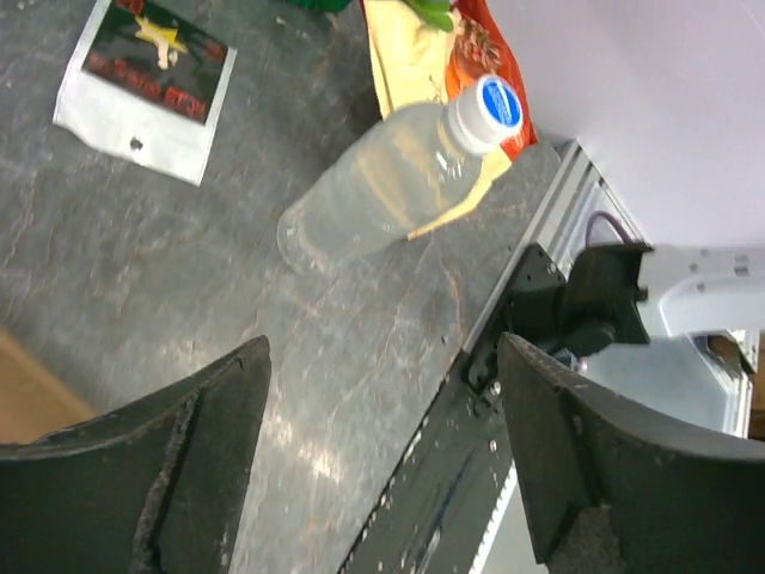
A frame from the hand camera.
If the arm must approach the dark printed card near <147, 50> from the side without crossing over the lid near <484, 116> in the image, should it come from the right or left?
left

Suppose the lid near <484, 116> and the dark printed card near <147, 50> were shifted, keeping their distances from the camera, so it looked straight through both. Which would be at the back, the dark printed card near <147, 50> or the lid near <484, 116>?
the dark printed card

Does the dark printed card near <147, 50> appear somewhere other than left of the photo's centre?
no

